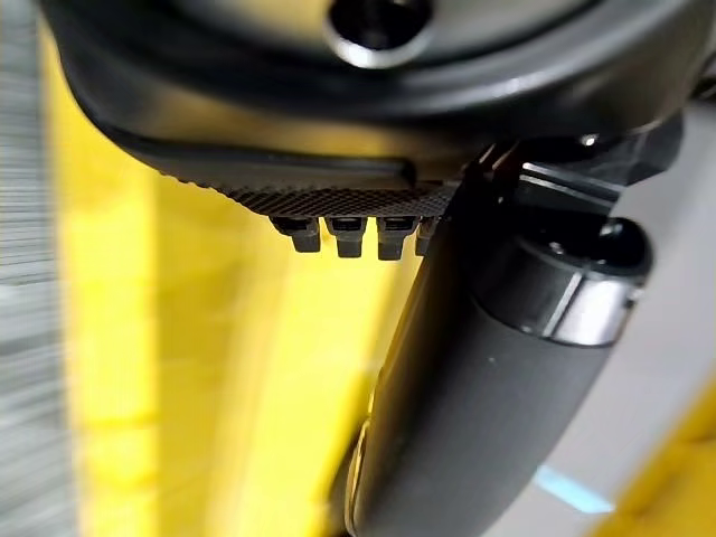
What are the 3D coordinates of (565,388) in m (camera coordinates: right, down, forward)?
(0.030, 0.016, 0.054)

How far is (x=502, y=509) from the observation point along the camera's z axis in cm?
7.5

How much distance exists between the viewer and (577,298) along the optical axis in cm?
4.8

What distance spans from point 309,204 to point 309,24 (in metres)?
0.05

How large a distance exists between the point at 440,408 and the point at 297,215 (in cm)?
6.6

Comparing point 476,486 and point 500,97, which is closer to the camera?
point 500,97

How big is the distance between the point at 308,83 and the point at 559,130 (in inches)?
1.32

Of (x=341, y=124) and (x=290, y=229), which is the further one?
(x=290, y=229)

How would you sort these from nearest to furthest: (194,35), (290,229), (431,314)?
1. (194,35)
2. (431,314)
3. (290,229)

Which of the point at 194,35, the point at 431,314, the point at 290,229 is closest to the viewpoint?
the point at 194,35

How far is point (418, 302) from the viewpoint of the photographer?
0.06 meters

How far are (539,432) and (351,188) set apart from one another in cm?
5.4

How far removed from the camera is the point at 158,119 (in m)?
0.05

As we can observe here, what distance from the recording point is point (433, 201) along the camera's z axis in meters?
0.08

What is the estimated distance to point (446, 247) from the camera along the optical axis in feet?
0.19

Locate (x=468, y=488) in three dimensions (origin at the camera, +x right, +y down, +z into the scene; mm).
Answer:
(19, 41, 70)

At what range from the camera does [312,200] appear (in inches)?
3.17

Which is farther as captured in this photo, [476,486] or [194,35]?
[476,486]

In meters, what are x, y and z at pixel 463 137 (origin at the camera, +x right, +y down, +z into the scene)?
(0.012, -0.021, 0.048)

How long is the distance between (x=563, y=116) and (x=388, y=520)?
0.10 metres

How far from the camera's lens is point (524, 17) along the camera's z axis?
3.8 cm

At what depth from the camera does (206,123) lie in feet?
0.16
